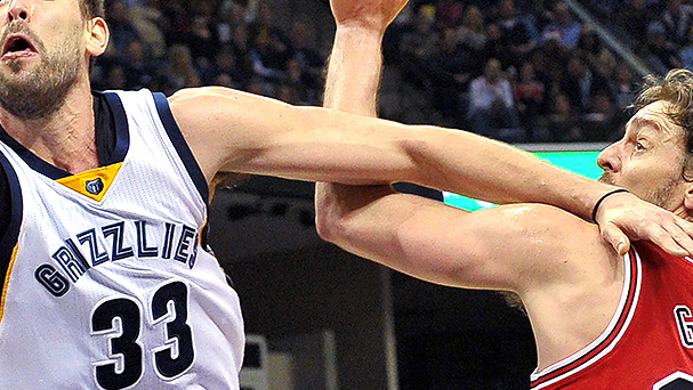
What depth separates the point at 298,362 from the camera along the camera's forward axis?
84.7ft

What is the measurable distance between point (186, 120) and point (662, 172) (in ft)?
3.62

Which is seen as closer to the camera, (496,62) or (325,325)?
(496,62)

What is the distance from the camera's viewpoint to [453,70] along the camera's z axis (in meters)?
21.9

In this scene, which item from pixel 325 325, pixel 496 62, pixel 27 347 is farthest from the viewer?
pixel 325 325

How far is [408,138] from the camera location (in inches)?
170

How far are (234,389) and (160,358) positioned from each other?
32 cm

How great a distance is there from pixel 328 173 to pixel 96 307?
69 centimetres

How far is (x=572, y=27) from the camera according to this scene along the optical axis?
77.1 ft

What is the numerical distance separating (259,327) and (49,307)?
22.6 meters

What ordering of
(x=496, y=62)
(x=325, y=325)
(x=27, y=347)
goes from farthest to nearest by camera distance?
(x=325, y=325)
(x=496, y=62)
(x=27, y=347)

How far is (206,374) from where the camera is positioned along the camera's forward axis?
407 cm

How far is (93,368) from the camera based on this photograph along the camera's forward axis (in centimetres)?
392

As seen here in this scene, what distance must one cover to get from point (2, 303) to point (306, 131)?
87 centimetres

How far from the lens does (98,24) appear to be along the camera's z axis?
4.39 meters

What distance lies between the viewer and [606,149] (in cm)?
430

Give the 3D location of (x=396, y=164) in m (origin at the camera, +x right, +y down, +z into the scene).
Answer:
(0.12, -0.07, 4.31)

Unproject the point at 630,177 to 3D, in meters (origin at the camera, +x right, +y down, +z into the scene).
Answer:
(0.65, -0.04, 4.19)

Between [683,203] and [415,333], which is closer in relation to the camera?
[683,203]

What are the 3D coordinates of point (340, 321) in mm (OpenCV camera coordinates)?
(-84, 1789, 25823)

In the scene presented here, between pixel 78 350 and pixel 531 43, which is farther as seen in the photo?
pixel 531 43

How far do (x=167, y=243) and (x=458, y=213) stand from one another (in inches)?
26.1

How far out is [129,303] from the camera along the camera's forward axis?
13.0ft
